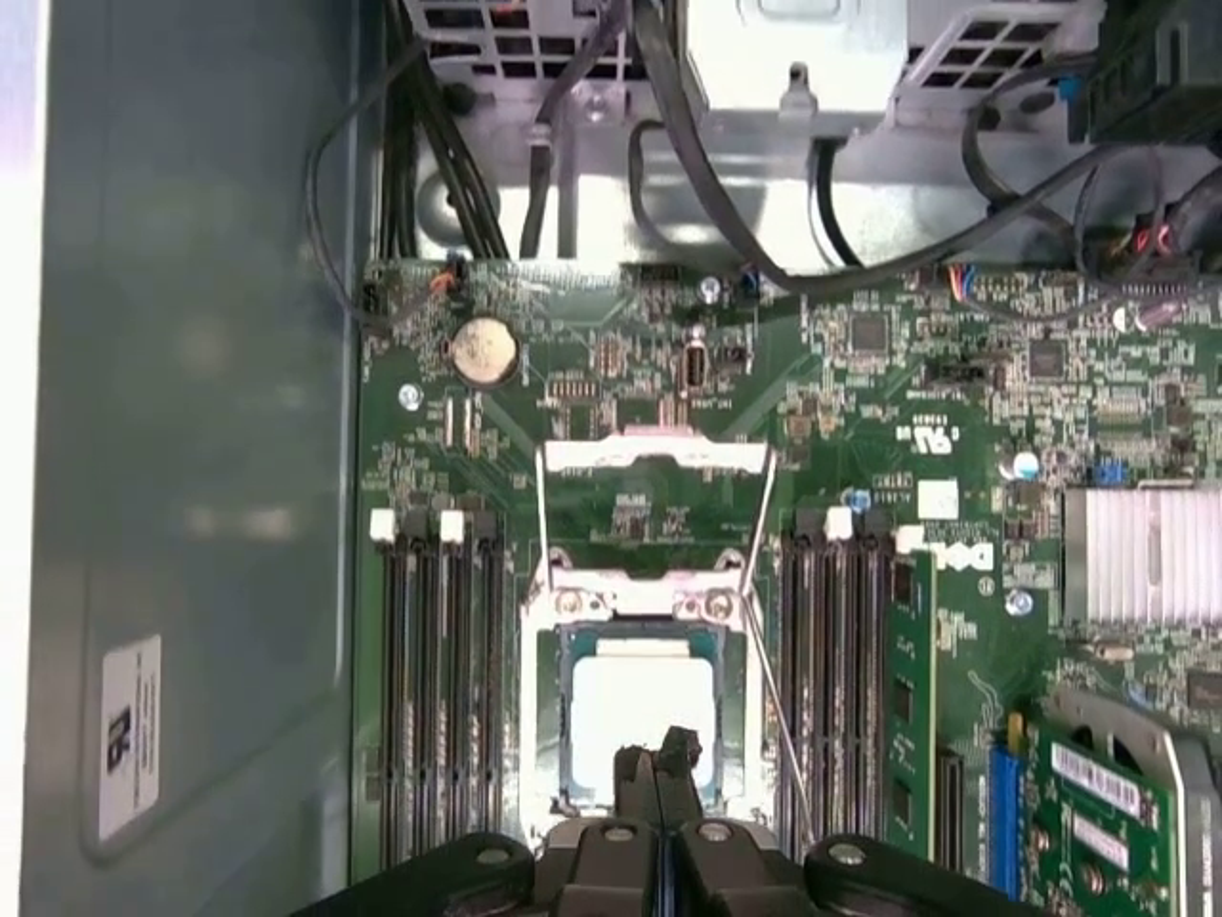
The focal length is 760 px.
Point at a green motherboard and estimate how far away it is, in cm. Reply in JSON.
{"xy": [867, 469], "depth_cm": 24.3}
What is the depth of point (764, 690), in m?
0.239
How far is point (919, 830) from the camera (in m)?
0.213
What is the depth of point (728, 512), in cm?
24.2
